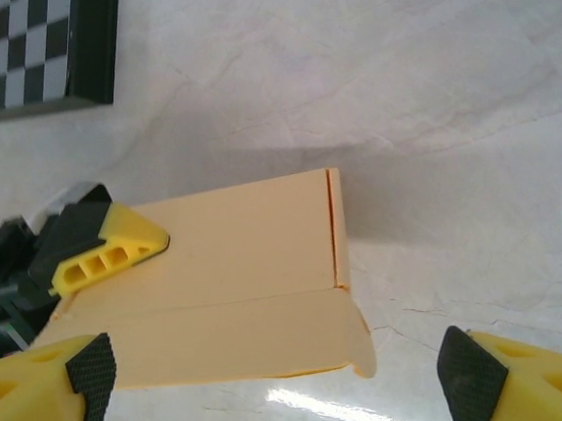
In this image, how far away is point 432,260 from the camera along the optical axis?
24.4 centimetres

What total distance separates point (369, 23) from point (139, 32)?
0.235 metres

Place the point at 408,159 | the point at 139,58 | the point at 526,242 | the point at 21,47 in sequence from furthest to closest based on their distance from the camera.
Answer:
1. the point at 21,47
2. the point at 139,58
3. the point at 408,159
4. the point at 526,242

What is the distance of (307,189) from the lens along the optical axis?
9.36 inches

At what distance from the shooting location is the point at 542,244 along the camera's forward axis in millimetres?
216

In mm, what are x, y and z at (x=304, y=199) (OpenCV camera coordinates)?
(14, -6, 231)

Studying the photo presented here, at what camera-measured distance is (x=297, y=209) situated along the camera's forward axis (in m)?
0.225

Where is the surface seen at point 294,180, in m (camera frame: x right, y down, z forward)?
(0.008, -0.019, 0.249)

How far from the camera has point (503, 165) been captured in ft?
0.740

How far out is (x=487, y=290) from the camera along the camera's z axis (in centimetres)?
22.9

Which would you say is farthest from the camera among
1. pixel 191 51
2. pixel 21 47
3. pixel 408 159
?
pixel 21 47

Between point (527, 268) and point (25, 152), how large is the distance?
0.540m

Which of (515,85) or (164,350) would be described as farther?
(515,85)

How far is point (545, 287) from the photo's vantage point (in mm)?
215

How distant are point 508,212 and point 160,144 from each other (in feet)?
0.933

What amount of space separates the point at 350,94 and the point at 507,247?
0.446 feet

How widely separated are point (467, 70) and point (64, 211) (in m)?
0.254

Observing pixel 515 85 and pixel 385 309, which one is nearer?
pixel 515 85

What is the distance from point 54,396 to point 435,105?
0.241m

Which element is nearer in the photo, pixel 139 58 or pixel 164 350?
pixel 164 350

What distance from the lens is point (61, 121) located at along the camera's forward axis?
1.480 feet

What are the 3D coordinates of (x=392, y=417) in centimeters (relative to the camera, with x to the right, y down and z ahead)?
(7.0, 13.1, 25.5)

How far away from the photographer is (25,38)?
41.9 centimetres
